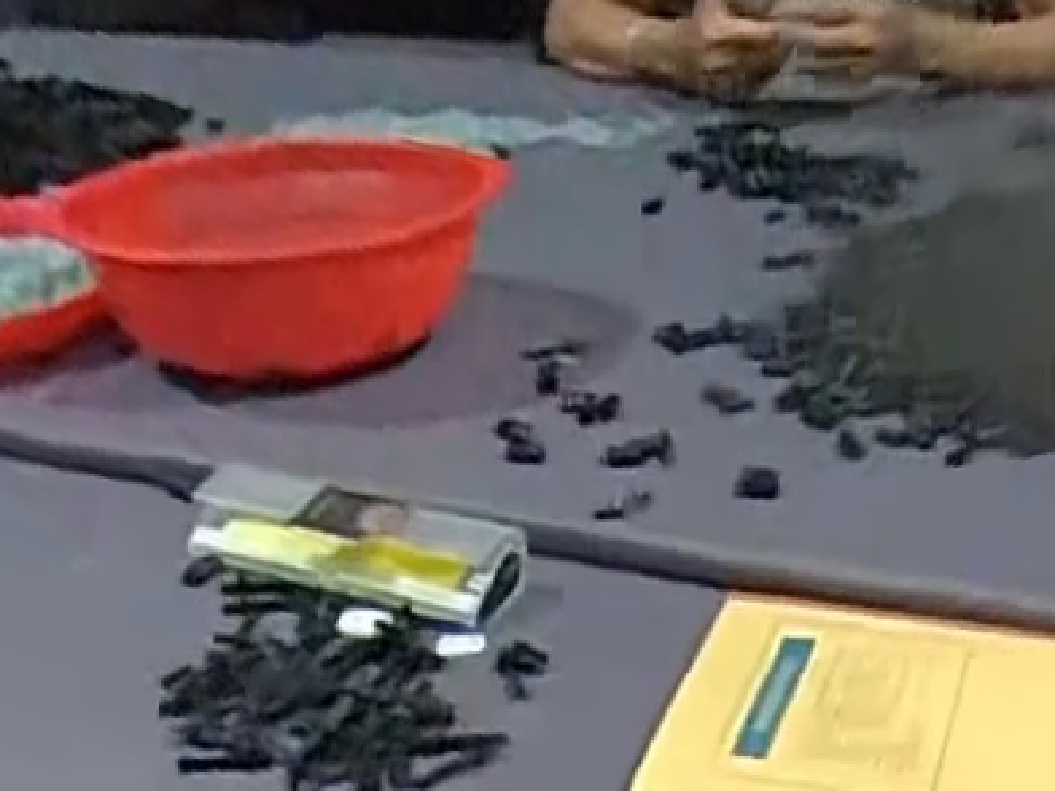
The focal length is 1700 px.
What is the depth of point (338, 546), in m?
0.711
